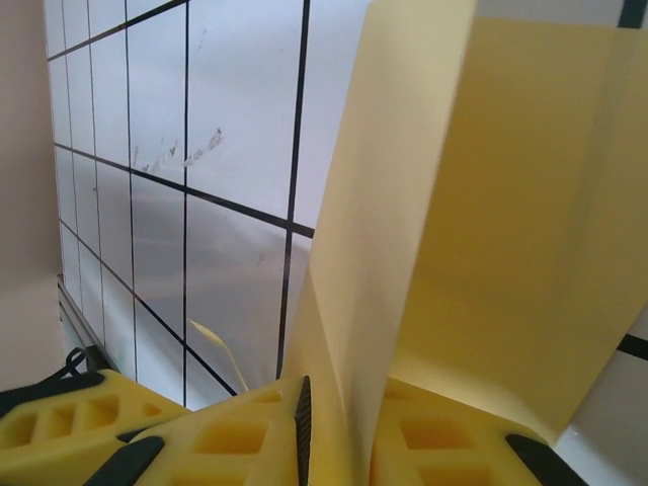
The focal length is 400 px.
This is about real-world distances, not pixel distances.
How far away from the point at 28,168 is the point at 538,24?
2.101 ft

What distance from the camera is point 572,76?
0.083 meters

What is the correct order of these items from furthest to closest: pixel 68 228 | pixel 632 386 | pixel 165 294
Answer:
1. pixel 68 228
2. pixel 165 294
3. pixel 632 386

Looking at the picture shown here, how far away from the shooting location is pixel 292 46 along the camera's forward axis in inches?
5.89

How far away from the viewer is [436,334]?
11.3 centimetres

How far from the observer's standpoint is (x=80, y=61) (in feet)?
1.248

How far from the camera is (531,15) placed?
8.8 cm

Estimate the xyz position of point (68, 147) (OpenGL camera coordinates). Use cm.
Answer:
(-29.6, 11.6, -45.9)

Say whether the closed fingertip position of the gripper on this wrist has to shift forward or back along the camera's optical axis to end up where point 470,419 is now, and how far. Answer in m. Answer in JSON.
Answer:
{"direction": "back", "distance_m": 0.025}

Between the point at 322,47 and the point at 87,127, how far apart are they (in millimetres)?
339

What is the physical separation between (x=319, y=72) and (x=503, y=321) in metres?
0.101

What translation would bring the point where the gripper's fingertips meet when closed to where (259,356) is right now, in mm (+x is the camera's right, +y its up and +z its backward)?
(-32, -18, -97)

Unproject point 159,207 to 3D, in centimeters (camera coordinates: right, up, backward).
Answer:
(-10.9, 2.7, -26.5)

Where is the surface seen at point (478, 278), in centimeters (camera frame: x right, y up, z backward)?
(4.0, -0.8, -10.3)

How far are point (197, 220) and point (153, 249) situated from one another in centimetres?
8.0

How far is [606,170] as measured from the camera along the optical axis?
81 mm

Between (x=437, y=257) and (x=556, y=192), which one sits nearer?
(x=556, y=192)

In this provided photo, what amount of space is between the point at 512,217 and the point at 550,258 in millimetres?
13

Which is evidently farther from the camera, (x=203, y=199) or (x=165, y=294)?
(x=165, y=294)

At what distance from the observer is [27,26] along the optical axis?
503mm

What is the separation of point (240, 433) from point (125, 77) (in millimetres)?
300

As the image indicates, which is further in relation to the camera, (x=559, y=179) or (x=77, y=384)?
(x=77, y=384)

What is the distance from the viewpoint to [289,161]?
15.8cm

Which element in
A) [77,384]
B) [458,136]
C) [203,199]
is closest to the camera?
[458,136]

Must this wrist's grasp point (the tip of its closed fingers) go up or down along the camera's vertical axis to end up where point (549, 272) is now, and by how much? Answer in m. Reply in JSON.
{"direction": "up", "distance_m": 0.029}

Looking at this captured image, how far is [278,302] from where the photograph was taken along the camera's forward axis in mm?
174

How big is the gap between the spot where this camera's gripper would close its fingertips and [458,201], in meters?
0.058
